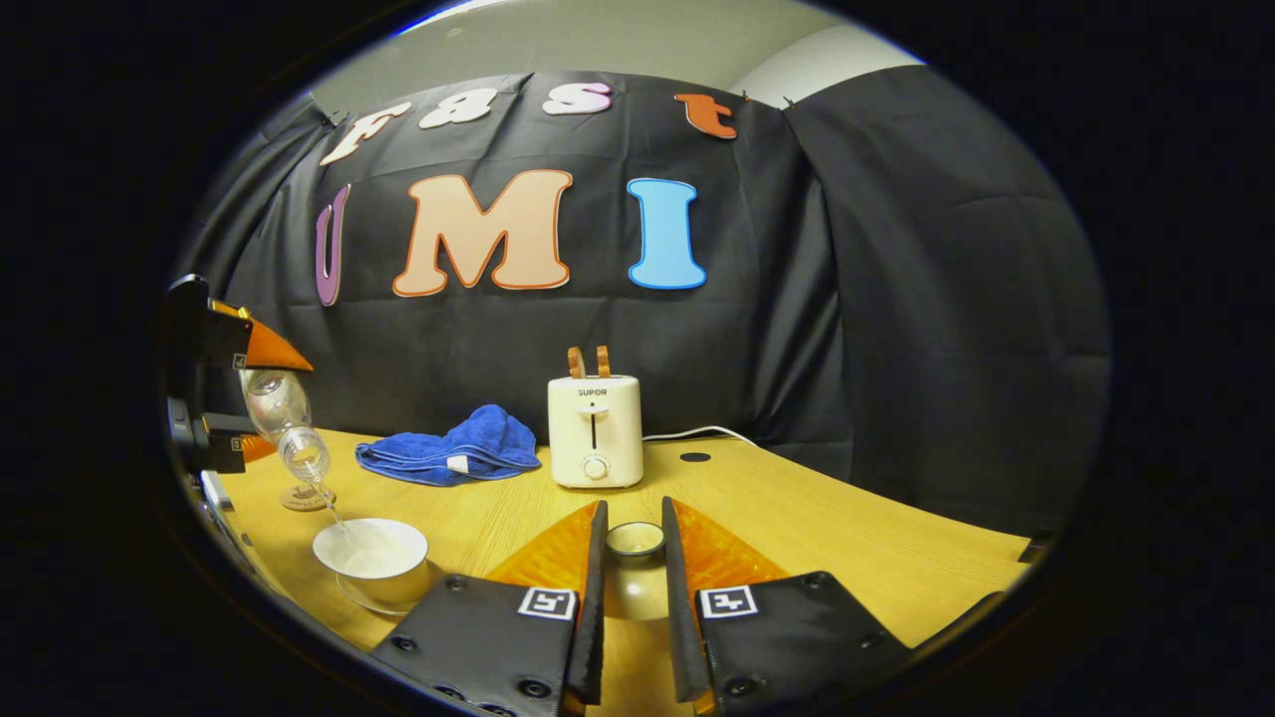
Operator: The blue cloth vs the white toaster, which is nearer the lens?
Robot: white toaster
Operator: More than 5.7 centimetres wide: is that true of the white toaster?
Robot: Yes
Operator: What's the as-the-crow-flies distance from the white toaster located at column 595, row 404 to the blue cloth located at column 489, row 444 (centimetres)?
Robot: 23.2
